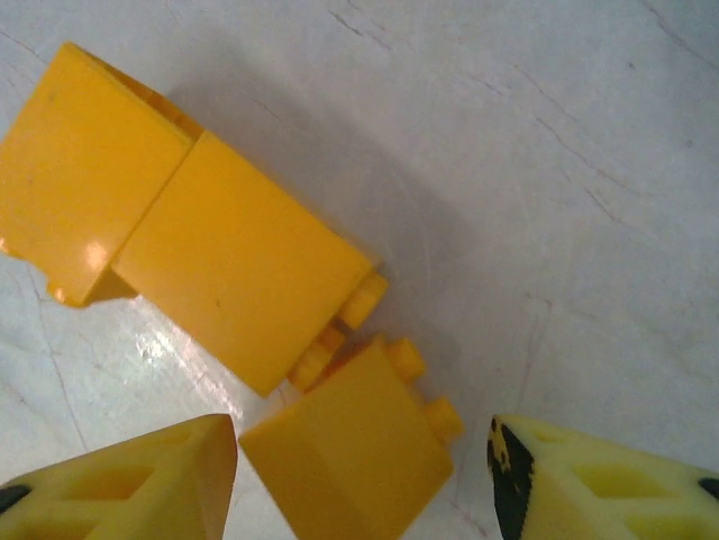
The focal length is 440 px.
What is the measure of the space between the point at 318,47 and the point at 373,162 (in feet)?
0.100

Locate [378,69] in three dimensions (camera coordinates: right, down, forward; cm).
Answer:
(0.6, -4.7, 10.3)

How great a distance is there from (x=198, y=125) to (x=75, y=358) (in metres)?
0.072

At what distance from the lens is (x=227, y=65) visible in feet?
0.354

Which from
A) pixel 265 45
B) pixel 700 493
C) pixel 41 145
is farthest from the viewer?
pixel 265 45

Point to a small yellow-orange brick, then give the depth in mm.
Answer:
(336, 478), 78 mm

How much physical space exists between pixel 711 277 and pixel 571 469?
6.1 centimetres

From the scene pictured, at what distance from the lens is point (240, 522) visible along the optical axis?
115 millimetres

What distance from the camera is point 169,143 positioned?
0.078m

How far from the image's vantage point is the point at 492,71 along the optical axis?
0.327ft

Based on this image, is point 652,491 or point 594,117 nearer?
point 652,491

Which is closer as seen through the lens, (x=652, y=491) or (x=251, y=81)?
(x=652, y=491)

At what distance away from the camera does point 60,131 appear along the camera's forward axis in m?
0.081

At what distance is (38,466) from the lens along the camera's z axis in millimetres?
122

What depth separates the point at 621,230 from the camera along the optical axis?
98mm

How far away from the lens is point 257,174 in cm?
7.7

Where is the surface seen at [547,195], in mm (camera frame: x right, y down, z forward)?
(44, -17, 100)

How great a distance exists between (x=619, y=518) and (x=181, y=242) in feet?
0.255
